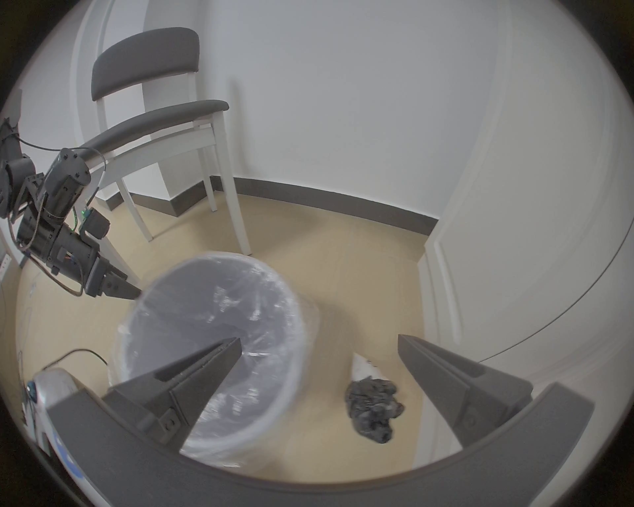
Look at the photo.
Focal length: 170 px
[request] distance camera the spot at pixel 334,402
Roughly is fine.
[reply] 0.28 m.
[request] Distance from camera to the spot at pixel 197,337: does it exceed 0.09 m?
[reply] Yes.
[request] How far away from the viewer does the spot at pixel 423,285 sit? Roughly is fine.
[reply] 0.49 m.
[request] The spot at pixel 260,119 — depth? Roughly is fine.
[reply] 0.56 m.
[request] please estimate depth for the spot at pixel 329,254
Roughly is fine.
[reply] 0.58 m.
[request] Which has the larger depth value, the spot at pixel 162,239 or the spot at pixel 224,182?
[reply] The spot at pixel 162,239.
